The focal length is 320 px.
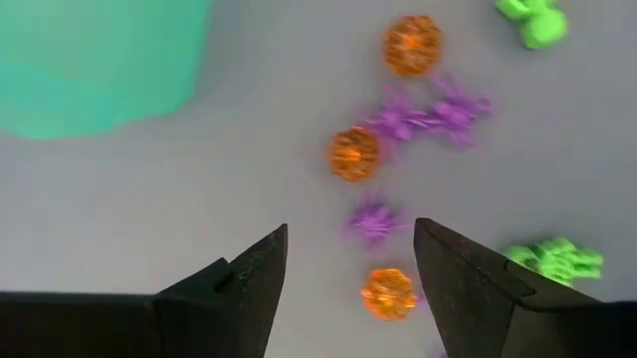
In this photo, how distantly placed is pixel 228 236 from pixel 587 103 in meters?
0.173

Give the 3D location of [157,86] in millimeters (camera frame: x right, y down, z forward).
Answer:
(-82, -49, 161)

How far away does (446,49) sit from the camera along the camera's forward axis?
0.441 feet

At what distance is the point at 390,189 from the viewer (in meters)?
0.150

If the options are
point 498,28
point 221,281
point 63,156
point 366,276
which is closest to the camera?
point 221,281

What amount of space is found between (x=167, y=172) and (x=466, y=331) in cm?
15.3

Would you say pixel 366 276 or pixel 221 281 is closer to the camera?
pixel 221 281

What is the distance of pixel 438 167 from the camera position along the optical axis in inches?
5.67

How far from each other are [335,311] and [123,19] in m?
0.182

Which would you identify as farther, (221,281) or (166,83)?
(166,83)

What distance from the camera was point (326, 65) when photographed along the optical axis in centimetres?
14.5

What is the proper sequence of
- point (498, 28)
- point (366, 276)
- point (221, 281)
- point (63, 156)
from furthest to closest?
point (63, 156) → point (366, 276) → point (498, 28) → point (221, 281)

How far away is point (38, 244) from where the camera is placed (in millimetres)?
195

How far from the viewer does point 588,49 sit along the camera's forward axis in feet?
0.412

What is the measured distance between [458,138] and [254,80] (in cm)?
9.7

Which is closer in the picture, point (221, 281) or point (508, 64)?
point (221, 281)

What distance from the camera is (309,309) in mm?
169

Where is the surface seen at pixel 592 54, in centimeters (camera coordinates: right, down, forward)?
(10.7, -5.1, 12.6)

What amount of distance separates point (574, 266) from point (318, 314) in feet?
0.389

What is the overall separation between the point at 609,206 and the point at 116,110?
0.236 metres

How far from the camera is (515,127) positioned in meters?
0.135

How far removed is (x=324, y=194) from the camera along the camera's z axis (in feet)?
0.511

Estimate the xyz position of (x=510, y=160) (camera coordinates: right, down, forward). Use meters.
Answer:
(0.081, -0.010, 0.138)
